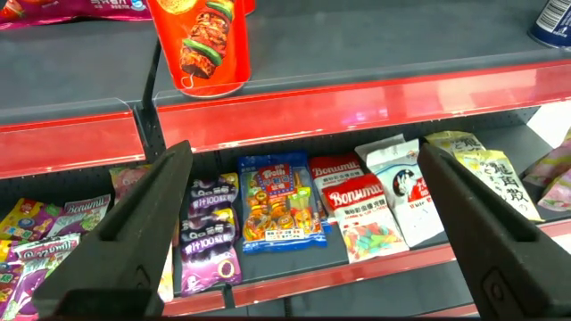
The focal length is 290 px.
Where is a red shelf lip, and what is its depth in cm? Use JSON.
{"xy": [357, 98], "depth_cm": 23.7}
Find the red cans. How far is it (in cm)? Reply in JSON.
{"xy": [201, 45], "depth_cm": 19.4}
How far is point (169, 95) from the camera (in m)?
0.222
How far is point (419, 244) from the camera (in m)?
0.589
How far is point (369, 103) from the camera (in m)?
0.241
